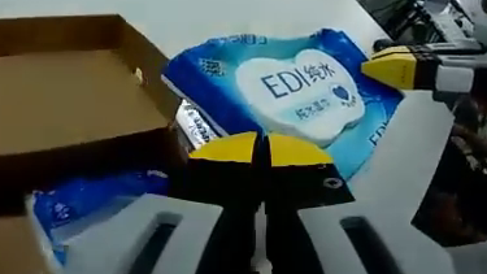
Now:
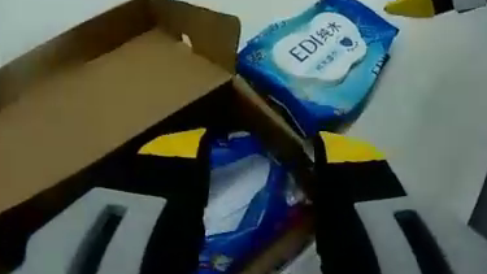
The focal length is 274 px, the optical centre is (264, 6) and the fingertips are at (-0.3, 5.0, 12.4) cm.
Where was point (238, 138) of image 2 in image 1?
[156, 176]
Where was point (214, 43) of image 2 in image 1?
[162, 90]
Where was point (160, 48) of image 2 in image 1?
[113, 72]
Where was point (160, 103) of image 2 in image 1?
[95, 124]
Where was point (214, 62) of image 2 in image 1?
[157, 108]
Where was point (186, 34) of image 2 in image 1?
[140, 69]
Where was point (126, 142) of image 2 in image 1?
[50, 149]
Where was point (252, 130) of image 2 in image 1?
[170, 174]
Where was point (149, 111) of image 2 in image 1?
[83, 128]
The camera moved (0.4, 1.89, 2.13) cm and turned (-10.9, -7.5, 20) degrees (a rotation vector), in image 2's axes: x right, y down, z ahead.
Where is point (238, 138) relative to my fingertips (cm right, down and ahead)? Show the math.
Same point in image 1: (156, 176)
Lens distortion: too large to triangulate
Depth ≈ 18.2 cm
Right of the camera ≈ -1.9 cm
Down from the camera ≈ 9.6 cm
Offset = (right, down, depth) - fingertips = (-1.9, 9.6, 18.2) - (-0.3, 5.0, 12.4) = (-1.6, 4.6, 5.8) cm
Would the fingertips close on that exact spot? no
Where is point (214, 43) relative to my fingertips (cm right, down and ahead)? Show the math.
Same point in image 1: (162, 90)
Lens distortion: too large to triangulate
Depth ≈ 19.6 cm
Right of the camera = (x - centre x) * depth / focal length = (214 - 264) * 19.6 / 274 = -3.6 cm
Down from the camera = (y - centre y) * depth / focal length = (43 - 6) * 19.6 / 274 = 2.6 cm
Offset = (right, down, depth) - fingertips = (-3.6, 2.6, 19.6) - (-0.3, 5.0, 12.4) = (-3.3, -2.4, 7.2) cm
Would the fingertips close on that exact spot? no
